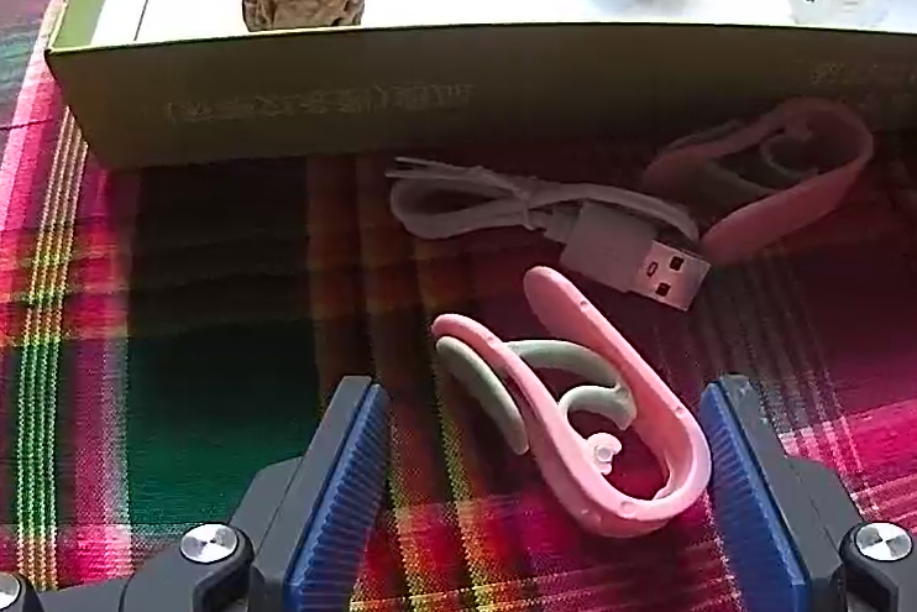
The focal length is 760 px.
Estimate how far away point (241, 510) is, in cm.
8.2
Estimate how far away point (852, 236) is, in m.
0.159
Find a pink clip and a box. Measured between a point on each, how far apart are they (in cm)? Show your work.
Pink clip: pixel (592, 351), depth ≈ 12.8 cm
Box: pixel (160, 67), depth ≈ 12.2 cm
Gap across the image ≈ 9.1 cm
Depth gap = 12.8 − 12.2 = 0.6 cm
Distance = √(gap across the image² + depth gap²) = √(9.1² + 0.6²) = 9.1 cm
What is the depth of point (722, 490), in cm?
10.1
